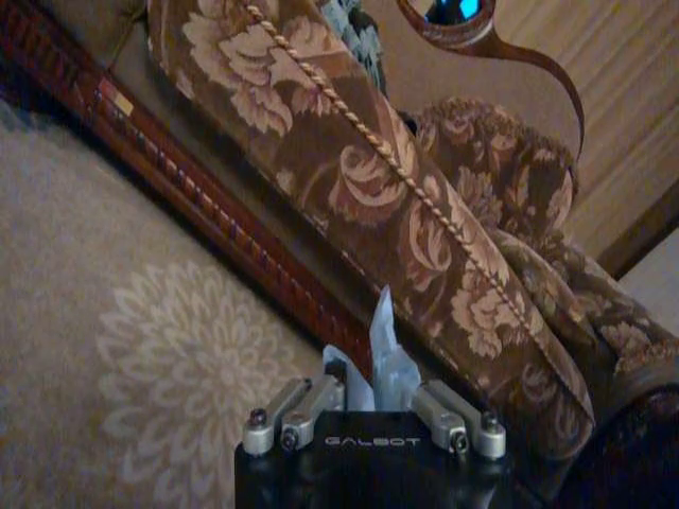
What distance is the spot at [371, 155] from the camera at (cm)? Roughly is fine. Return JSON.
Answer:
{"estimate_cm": 61}
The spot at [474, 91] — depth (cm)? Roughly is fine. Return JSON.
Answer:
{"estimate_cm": 153}
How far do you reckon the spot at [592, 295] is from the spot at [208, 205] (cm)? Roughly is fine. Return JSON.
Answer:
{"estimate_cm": 131}
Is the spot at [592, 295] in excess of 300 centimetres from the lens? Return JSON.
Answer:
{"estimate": false}
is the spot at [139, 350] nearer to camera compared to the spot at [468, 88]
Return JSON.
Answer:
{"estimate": true}
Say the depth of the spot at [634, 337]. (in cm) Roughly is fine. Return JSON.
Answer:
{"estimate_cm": 106}
